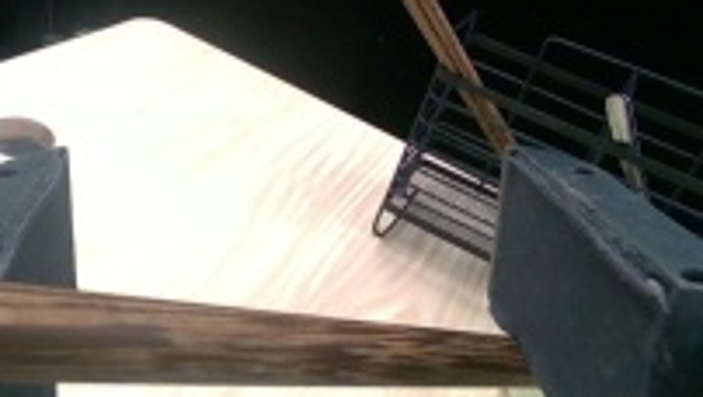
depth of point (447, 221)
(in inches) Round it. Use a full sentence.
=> Along the camera's viewing axis, point (447, 221) is 22 inches out.
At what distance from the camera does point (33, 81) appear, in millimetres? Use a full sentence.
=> From the viewpoint of this photo, point (33, 81) is 538 millimetres away.
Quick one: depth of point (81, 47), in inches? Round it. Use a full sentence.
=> The camera sees point (81, 47) at a depth of 24 inches.
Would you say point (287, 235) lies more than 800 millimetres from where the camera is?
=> nope
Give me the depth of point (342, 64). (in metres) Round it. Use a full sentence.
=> The z-distance from the camera to point (342, 64) is 1.32 metres.
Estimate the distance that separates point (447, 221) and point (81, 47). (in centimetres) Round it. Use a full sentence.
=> The real-world distance between point (447, 221) and point (81, 47) is approximately 33 centimetres.
